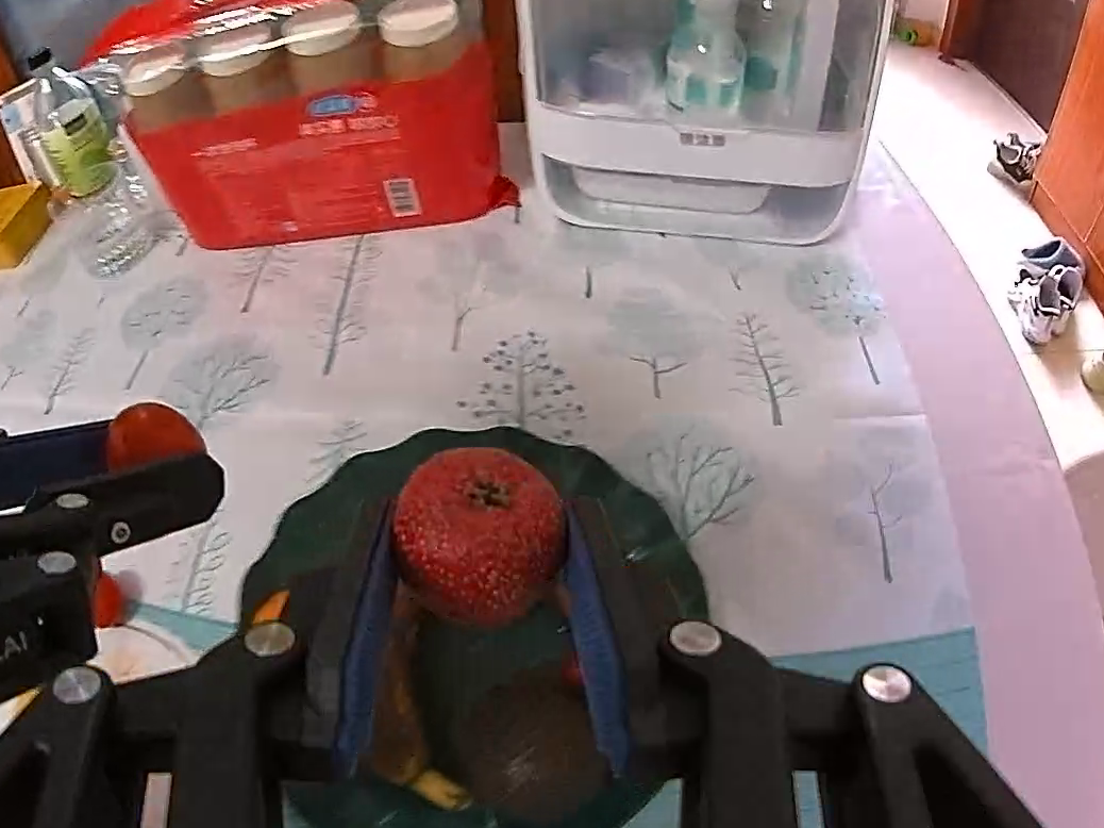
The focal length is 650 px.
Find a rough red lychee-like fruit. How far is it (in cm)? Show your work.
Position in the image: (480, 534)
Endpoints: (392, 536), (566, 536)
Size in the image = 566 − 392 = 174 px
True size ≈ 3.0 cm
Depth = focal length × true size / size in the image = 650 × 3.0 / 174 = 11.2 cm
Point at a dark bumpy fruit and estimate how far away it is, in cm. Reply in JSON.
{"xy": [531, 758], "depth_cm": 22.3}
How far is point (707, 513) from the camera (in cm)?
34.1
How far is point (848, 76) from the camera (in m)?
0.355
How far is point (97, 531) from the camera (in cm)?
11.0
